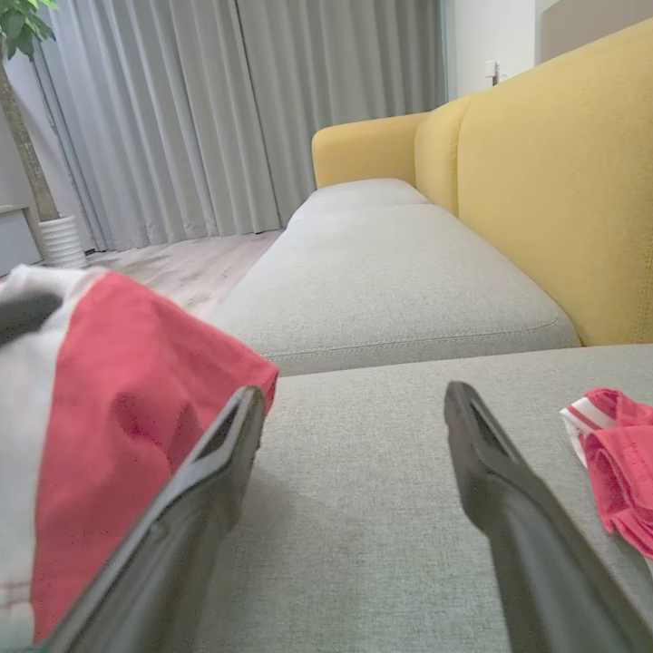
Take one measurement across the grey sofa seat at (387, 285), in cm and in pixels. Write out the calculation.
Real size ≈ 49.1 cm
Edges: (224, 301), (521, 272)
Apparent size = √((521 - 224)² + (301 - 272)²) = 298 px
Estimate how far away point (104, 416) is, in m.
0.137
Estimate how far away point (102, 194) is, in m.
3.504
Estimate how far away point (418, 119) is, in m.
2.482
